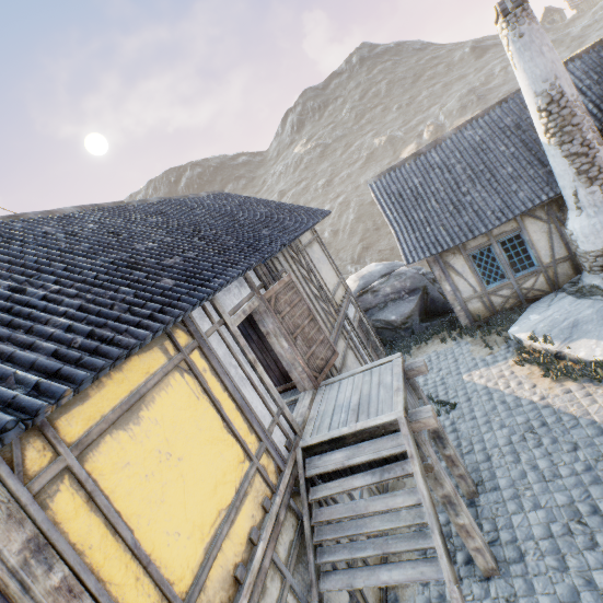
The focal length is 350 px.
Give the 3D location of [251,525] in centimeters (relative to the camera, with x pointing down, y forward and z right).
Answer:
(270, 433, -62)

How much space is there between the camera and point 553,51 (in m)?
8.45

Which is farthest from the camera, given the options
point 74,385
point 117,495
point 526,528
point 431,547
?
point 526,528

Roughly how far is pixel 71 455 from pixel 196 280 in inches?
96.6

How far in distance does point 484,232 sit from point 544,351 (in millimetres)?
3696

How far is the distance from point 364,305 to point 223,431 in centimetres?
1077

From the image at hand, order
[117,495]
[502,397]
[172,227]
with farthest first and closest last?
[502,397]
[172,227]
[117,495]

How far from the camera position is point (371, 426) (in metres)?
5.17

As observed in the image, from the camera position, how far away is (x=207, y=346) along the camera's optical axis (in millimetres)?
4934

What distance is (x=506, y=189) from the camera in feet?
35.4

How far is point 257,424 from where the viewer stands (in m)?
5.19

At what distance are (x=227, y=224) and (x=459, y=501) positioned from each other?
6934mm

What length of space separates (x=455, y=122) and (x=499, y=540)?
205ft

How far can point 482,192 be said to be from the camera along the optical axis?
11.1m

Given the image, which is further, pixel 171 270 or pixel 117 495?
pixel 171 270

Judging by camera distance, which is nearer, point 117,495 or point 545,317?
point 117,495

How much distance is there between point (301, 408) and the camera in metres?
6.69

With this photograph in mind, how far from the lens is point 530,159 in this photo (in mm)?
10663

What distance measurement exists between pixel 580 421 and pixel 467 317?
208 inches

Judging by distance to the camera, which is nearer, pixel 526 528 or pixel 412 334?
pixel 526 528

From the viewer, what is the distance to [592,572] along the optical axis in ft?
16.9

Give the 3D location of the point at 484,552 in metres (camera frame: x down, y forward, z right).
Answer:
(3.73, 5.58, 2.71)

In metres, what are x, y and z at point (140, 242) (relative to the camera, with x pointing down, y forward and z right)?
(-1.05, 6.00, -2.85)
